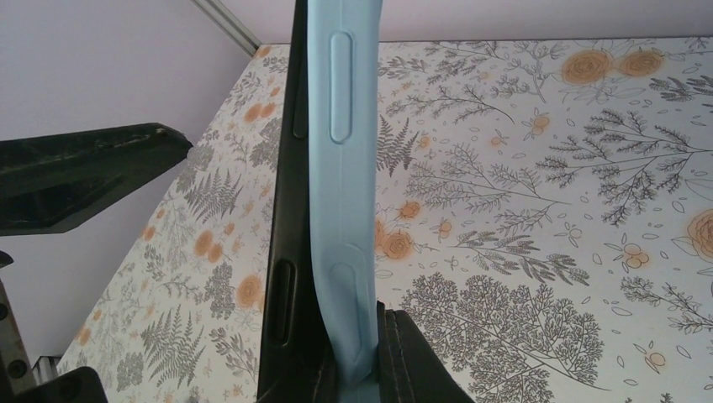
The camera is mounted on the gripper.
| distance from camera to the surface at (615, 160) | 29 centimetres |
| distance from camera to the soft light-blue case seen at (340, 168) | 6 centimetres |
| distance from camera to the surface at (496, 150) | 35 centimetres |
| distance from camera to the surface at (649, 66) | 30 centimetres |
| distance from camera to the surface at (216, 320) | 46 centimetres |
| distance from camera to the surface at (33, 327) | 65 centimetres |
